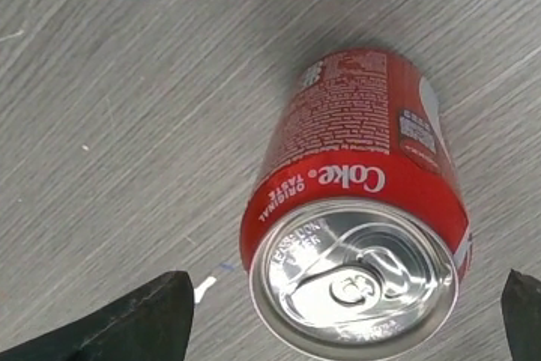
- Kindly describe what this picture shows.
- A red Coke can lies on its side on a grey, streaked surface, with parts of a dark gripper visible at the lower left and right edges.
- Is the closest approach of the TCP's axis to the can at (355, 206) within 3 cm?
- Yes
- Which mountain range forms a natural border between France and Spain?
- The Pyrenees
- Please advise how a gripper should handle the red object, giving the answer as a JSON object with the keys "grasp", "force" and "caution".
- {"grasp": "close the jaws around the curved sides", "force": "gentle but firm", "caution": "avoid denting the walls or pulling the tab"}
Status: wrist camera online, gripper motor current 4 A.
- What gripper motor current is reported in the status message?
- 4 A
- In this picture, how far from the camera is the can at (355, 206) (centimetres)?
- Roughly 14.4 cm
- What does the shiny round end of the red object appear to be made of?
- Metal, probably aluminium
